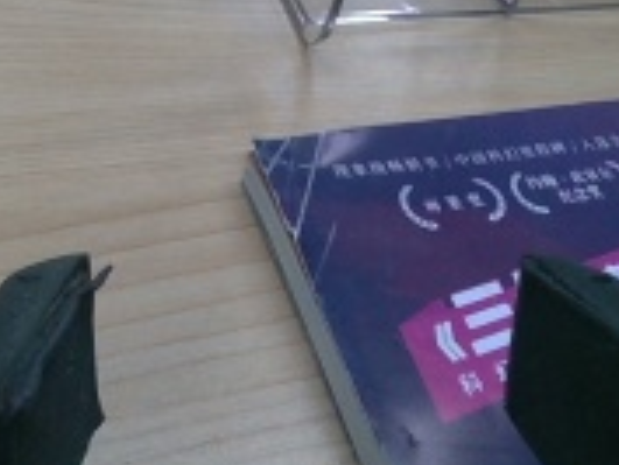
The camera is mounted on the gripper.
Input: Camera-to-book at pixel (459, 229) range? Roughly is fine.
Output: Roughly 20 cm
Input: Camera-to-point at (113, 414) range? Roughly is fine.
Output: Roughly 16 cm
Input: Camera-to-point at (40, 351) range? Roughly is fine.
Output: Roughly 7 cm
